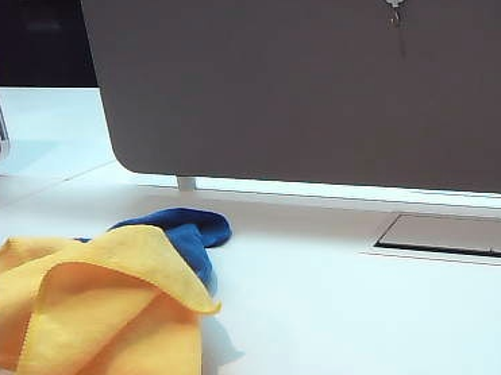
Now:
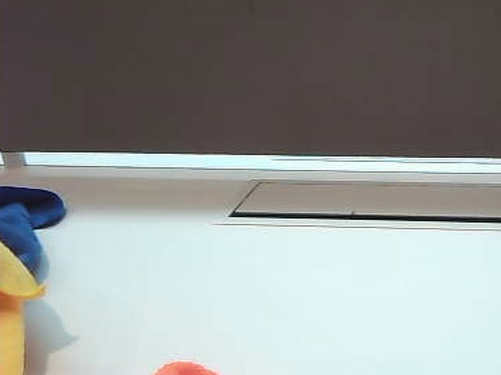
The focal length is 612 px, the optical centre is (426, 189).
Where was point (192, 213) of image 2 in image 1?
[340, 241]
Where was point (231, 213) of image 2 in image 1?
[375, 243]
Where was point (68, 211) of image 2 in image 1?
[233, 232]
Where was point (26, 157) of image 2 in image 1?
[196, 181]
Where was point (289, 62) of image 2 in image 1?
[436, 101]
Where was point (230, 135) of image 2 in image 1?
[376, 168]
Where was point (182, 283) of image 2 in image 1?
[334, 309]
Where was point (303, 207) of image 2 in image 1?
[443, 241]
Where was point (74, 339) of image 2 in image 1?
[241, 354]
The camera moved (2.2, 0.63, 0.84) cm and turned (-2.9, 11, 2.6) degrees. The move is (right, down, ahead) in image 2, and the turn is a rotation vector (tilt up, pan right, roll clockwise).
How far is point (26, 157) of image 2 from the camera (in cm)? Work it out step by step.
Match in image 1: (196, 181)
Lens distortion: small
Without the rotation = (196, 181) rotated by (2.9, -11, -2.6) degrees = (48, 162)
Parallax in x = 48 - 26 = 22 px
Pixels from centre = 48 - 426 = -378 px
Depth = (focal length · move right - pixels from centre · move ahead) / parallax = (612 · 2.2 - (-378) · 0.84) / 22 = (1346.4 - (-317.52)) / 22 = 1663.92 / 22 = 75.6 cm
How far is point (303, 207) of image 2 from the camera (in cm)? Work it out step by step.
Match in image 1: (443, 241)
Lens distortion: small
Without the rotation = (443, 241) rotated by (2.9, -11, -2.6) degrees = (326, 212)
Parallax in x = 326 - 303 = 23 px
Pixels from centre = 326 - 426 = -100 px
Depth = (focal length · move right - pixels from centre · move ahead) / parallax = (612 · 2.2 - (-100) · 0.84) / 23 = (1346.4 - (-84)) / 23 = 1430.4 / 23 = 62.2 cm
